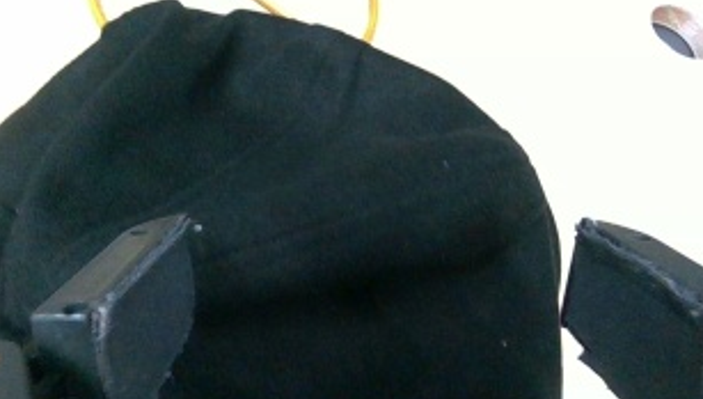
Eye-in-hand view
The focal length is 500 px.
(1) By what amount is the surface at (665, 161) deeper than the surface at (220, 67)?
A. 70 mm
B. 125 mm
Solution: B
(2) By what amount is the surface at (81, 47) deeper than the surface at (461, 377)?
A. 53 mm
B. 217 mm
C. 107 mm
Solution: C
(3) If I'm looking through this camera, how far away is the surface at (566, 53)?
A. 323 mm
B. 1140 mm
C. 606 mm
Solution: A
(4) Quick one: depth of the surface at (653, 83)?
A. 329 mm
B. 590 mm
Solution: A
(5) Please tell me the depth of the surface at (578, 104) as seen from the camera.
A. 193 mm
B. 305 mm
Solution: B
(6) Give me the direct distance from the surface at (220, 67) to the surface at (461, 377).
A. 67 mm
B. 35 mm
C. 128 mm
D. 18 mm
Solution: C
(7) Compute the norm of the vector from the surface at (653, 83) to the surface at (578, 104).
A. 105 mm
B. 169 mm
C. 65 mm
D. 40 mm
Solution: C
